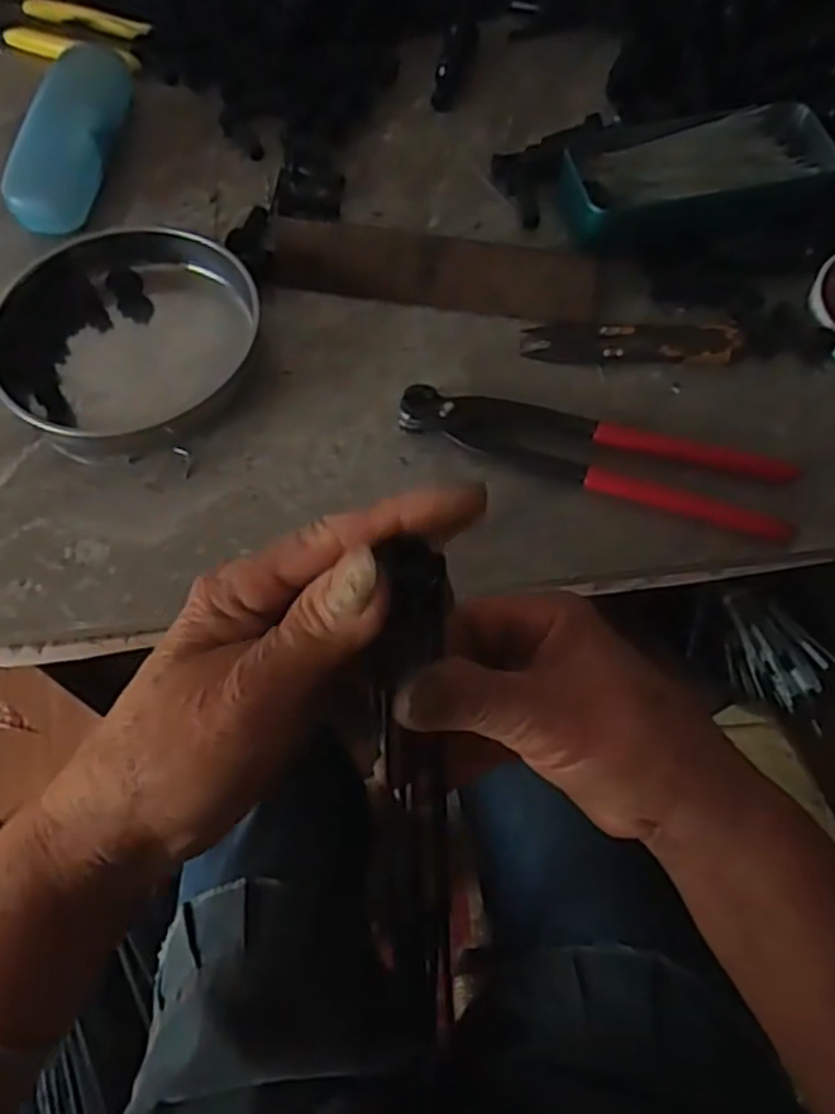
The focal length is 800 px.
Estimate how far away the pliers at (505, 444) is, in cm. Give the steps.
Edge pixels: (402, 394), (789, 479)
Actual span across the view ≈ 19.8 cm
Span in pixels = √((789 − 402)² + (479 − 394)²) = 396 px
Depth = focal length × actual span / span in pixels = 800 × 19.8 / 396 = 40.0 cm
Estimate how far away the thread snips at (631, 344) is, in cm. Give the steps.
Edge pixels: (520, 344), (745, 344)
Actual span across the view ≈ 12.3 cm
Span in pixels = 745 − 520 = 225 px
Depth = focal length × actual span / span in pixels = 800 × 12.3 / 225 = 43.7 cm
